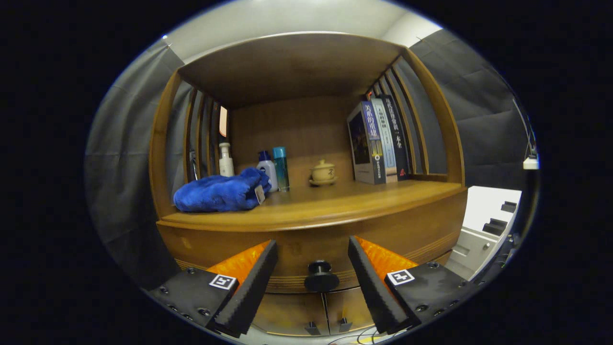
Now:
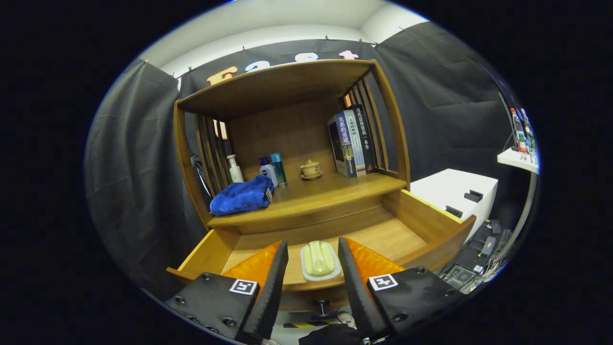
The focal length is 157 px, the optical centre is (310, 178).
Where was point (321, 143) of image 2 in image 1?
[338, 144]
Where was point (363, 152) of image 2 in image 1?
[395, 151]
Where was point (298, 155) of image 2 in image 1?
[308, 155]
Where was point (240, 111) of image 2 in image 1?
[244, 94]
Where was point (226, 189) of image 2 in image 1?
[203, 179]
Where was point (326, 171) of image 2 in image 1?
[342, 179]
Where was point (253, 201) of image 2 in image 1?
[229, 194]
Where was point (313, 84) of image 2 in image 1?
[336, 67]
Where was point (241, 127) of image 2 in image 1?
[245, 117]
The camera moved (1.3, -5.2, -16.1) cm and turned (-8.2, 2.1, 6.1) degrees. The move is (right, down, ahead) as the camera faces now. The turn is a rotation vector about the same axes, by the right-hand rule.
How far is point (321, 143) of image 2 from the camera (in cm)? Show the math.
Same point in image 1: (338, 144)
Lens distortion: too large to triangulate
Estimated depth ≈ 70.4 cm
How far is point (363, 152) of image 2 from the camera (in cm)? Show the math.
Same point in image 1: (395, 151)
Lens distortion: too large to triangulate
Estimated depth ≈ 51.9 cm
